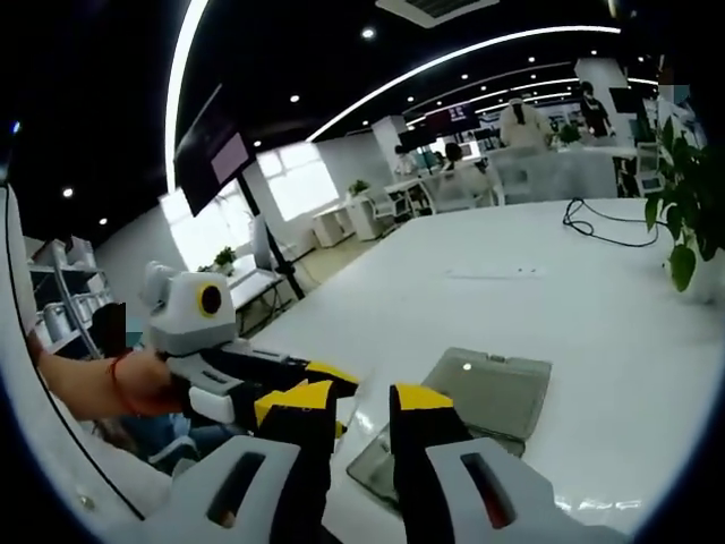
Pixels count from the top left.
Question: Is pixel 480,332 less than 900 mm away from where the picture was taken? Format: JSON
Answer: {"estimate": true}

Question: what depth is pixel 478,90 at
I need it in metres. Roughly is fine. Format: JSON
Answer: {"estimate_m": 4.05}

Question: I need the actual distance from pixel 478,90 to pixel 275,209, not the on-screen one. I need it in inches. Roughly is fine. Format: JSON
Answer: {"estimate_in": 226}

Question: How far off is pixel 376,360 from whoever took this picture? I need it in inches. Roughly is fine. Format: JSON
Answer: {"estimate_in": 17}

